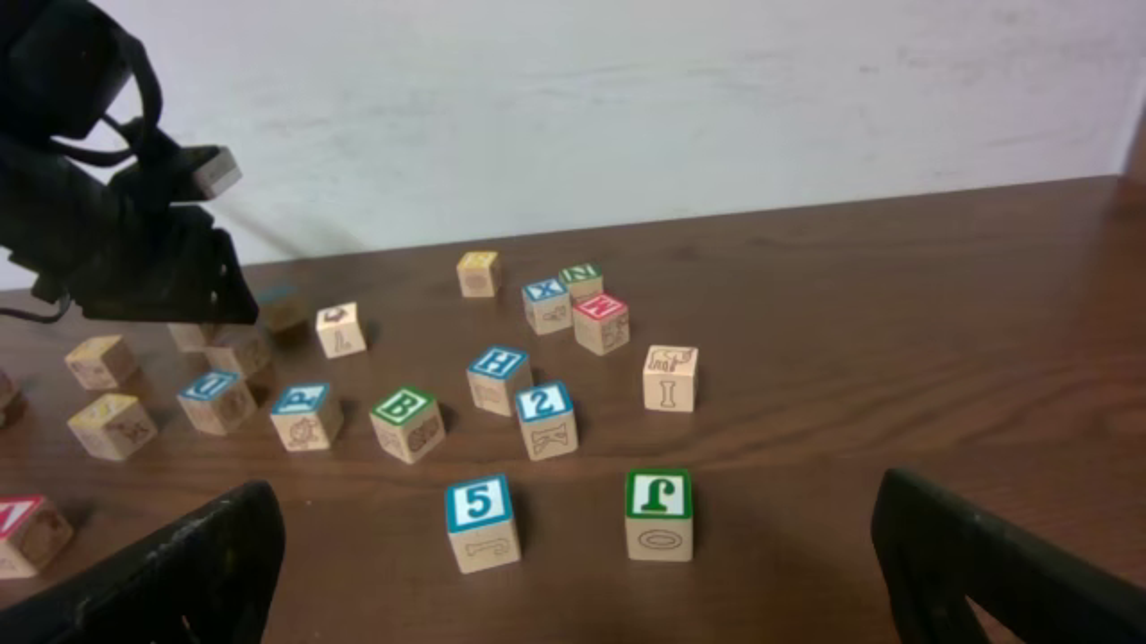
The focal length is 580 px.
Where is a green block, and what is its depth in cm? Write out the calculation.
Location: (658, 489)
Endpoints: (625, 493), (690, 493)
Size in the image = 690 - 625 = 65 px
True size ≈ 3.0 cm
Distance from the camera = focal length · true size / size in the image = 580 · 3.0 / 65 = 26.8 cm
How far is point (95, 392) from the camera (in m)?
0.450
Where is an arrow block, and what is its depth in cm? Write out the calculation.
Location: (38, 533)
Endpoints: (36, 496), (36, 575)
Size in the image = 575 - 496 = 79 px
True size ≈ 4.0 cm
Distance from the camera = focal length · true size / size in the image = 580 · 4.0 / 79 = 29.4 cm
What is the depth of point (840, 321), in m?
0.428
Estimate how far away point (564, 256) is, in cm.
57.0
